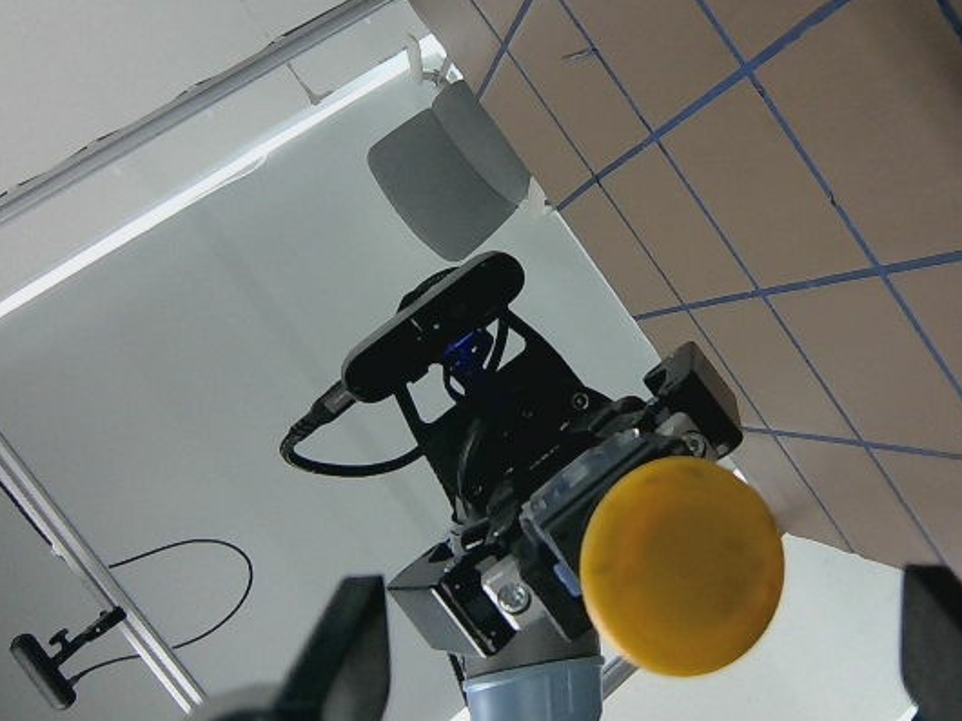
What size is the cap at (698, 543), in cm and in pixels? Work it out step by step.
Physical span ~ 3.8 cm
Opposite edges: (618, 651), (743, 485)
Span in pixels = sqrt((743 - 618)**2 + (651 - 485)**2) = 208 px
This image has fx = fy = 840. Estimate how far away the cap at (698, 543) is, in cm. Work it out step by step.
Distance from the camera = focal length * physical span / span in pixels = 840 * 3.8 / 208 = 15.3 cm
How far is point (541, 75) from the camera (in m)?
1.204
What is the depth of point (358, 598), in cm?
13.5
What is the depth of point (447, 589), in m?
0.274
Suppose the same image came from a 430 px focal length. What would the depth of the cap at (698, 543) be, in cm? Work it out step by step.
Distance from the camera = focal length * physical span / span in pixels = 430 * 3.8 / 208 = 7.9 cm
